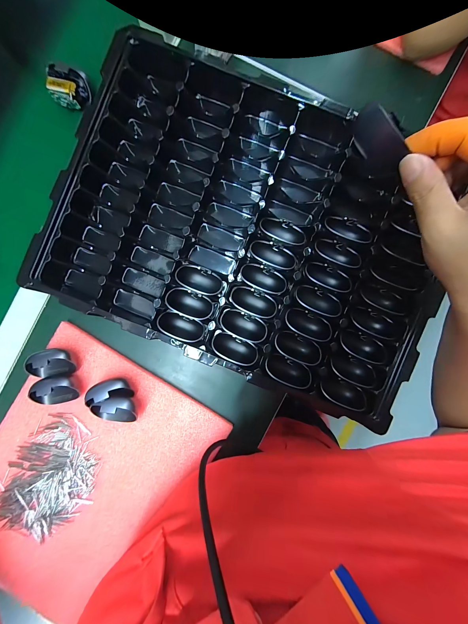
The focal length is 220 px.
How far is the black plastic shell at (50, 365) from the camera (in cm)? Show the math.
Edges: (25, 369), (74, 364)
True size ≈ 6.3 cm
Apparent size = √((74 − 25)² + (369 − 364)²) = 49 px
Distance = focal length × true size ÷ apparent size = 220 × 6.3 ÷ 49 = 28.3 cm
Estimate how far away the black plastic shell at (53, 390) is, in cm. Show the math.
Edges: (28, 396), (76, 388)
True size ≈ 6.1 cm
Apparent size = √((76 − 28)² + (396 − 388)²) = 49 px
Distance = focal length × true size ÷ apparent size = 220 × 6.1 ÷ 49 = 27.4 cm
